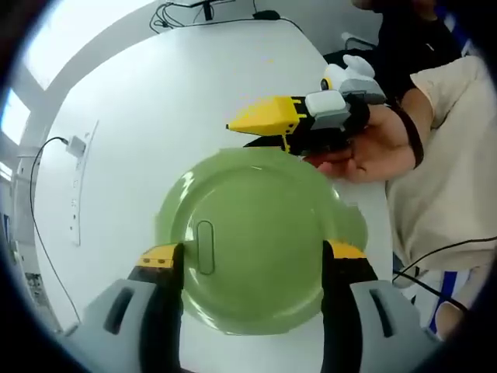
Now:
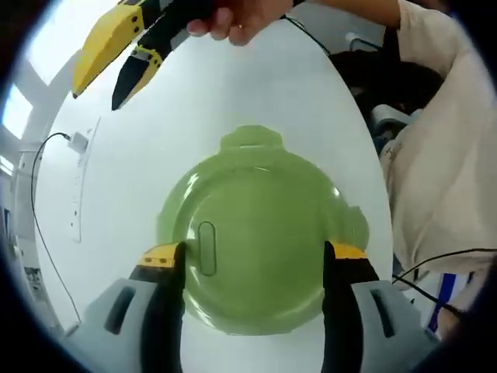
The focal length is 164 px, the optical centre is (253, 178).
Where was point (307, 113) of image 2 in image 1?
hidden
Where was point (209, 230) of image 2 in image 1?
[207, 229]
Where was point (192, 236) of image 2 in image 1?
[191, 236]
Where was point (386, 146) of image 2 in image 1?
hidden
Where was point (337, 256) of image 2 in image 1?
[335, 256]
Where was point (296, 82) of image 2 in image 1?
[293, 83]
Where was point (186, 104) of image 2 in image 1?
[184, 106]
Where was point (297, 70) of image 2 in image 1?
[295, 70]
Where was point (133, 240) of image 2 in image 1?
[131, 242]
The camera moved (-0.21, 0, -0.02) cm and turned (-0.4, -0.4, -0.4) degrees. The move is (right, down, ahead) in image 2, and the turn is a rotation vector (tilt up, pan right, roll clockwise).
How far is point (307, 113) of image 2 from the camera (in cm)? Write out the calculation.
Match in image 1: hidden, so can't triangulate
Depth ≈ 23.5 cm
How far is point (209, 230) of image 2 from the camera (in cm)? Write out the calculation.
Match in image 1: (207, 229)
Lens distortion: small
With the camera's turn undone = (207, 229) rotated by (0.4, 0.4, 0.4) degrees = (208, 227)
Parallax in y = 227 - 230 = -3 px, too small to triangulate
Depth ≈ 11.9 cm
